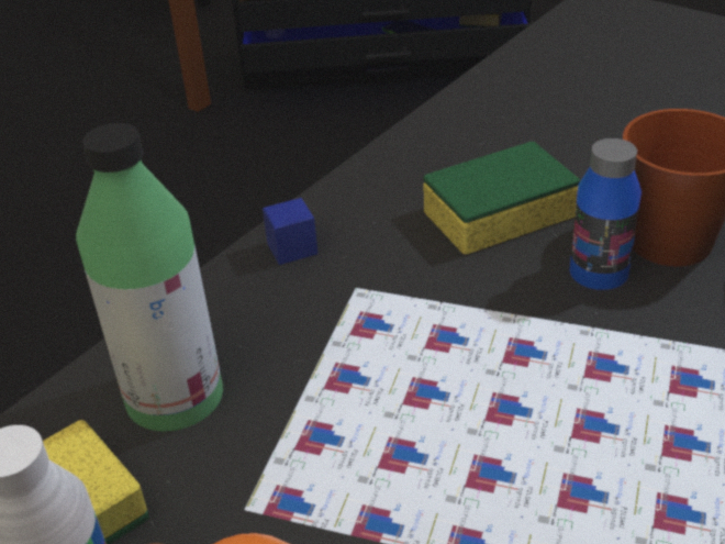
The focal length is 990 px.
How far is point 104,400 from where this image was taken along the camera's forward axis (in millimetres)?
658

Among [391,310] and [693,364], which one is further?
[391,310]

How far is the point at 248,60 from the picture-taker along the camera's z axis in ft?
7.595

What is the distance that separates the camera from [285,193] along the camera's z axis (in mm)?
2106

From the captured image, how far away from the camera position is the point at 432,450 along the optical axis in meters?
0.609

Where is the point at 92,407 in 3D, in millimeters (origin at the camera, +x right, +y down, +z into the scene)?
(-179, 89, 654)

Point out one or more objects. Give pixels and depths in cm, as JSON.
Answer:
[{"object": "bottle", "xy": [146, 286], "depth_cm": 56.0}, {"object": "sponge", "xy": [500, 197], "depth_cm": 75.3}, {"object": "cup", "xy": [684, 199], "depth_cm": 68.6}]

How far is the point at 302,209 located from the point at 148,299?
0.700 ft

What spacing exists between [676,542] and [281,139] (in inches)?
72.00

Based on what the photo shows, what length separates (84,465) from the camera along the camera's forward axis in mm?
574

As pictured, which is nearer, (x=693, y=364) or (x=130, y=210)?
(x=130, y=210)

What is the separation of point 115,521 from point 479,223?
342 mm

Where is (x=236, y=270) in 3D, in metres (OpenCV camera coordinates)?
(-0.097, -0.001, 0.759)

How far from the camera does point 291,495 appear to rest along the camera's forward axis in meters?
0.588

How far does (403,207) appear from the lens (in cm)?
81.3

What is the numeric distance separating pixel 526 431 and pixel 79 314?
1.367 metres

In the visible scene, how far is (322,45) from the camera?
2301 mm

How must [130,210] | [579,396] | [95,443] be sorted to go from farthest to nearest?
[579,396] > [95,443] > [130,210]
